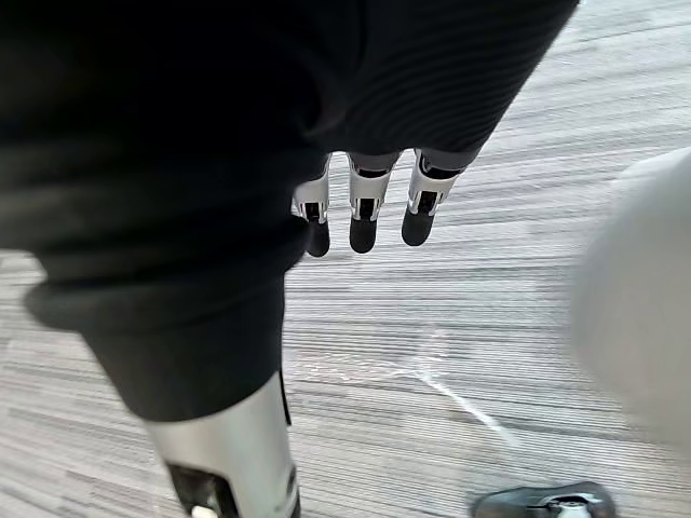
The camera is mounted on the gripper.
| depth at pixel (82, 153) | 4.1 centimeters |
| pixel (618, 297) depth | 39.5 centimeters |
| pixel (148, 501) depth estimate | 67.7 centimeters |
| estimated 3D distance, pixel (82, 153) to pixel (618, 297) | 51.9 centimeters |
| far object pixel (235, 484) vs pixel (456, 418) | Pixel (456, 418) |
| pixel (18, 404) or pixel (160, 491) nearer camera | Pixel (160, 491) |
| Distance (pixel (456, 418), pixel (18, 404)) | 110.7 centimeters |
